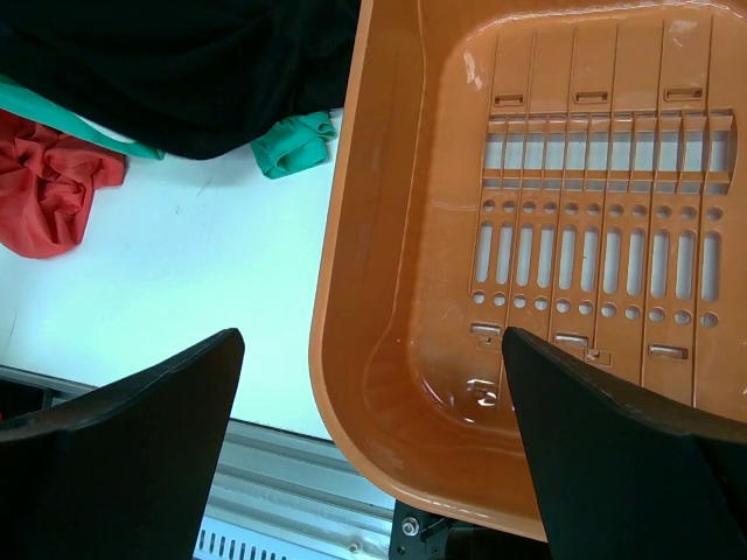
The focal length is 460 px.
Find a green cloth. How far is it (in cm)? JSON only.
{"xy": [292, 146], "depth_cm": 44.5}
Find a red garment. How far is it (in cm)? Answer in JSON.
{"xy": [53, 172], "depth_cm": 52.5}
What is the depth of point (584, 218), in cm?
35.3
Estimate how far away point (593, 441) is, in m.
0.089
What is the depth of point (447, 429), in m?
0.339
